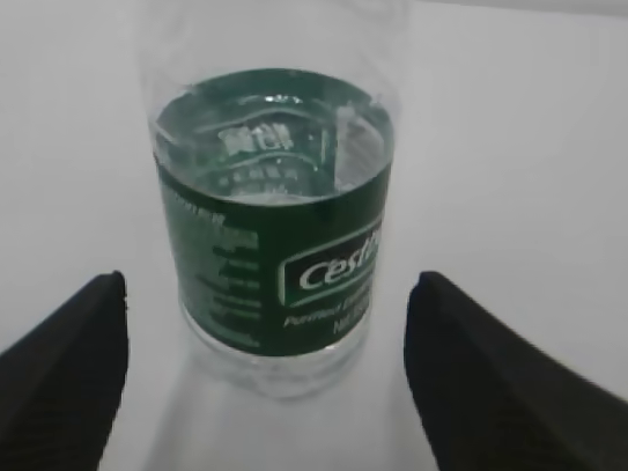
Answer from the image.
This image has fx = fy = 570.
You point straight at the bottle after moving 10 mm to the right and 10 mm up.
